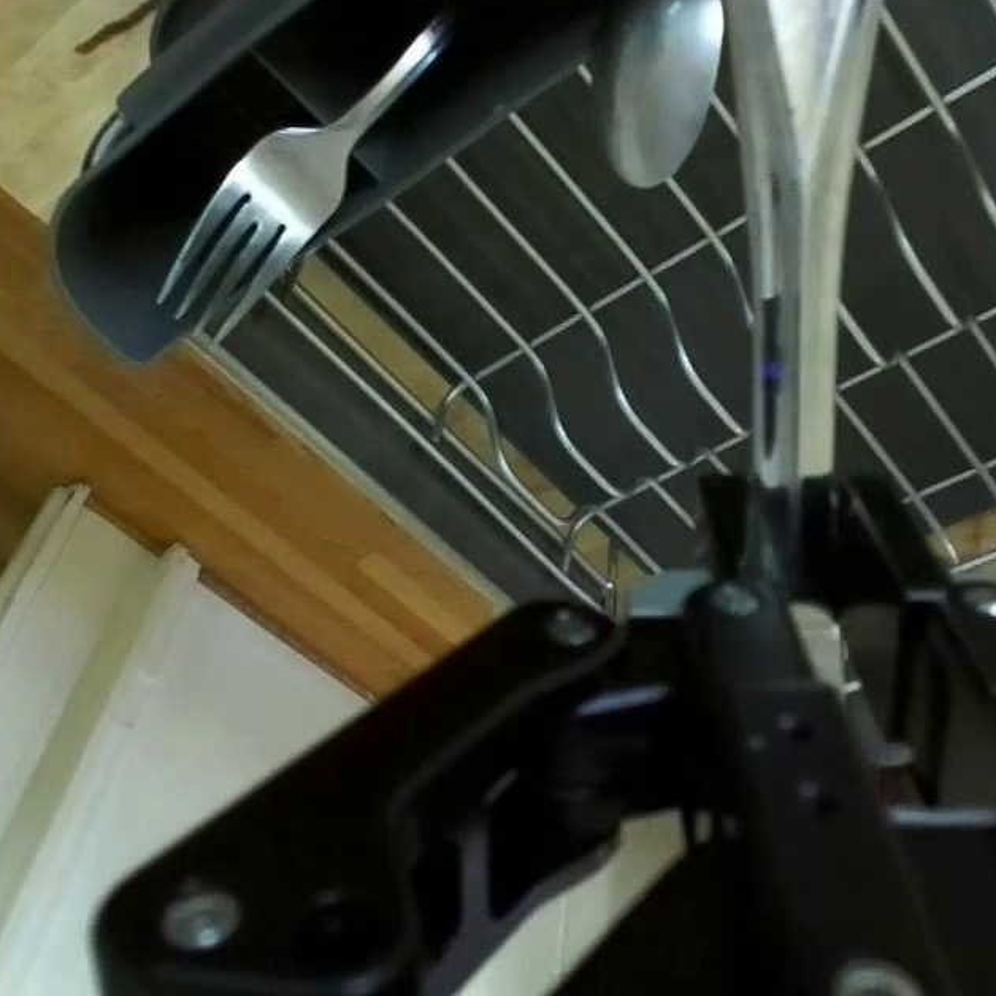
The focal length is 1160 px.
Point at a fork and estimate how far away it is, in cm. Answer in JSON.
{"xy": [270, 208], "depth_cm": 30.8}
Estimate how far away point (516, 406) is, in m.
0.496
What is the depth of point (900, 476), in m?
0.508
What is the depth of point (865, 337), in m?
0.461
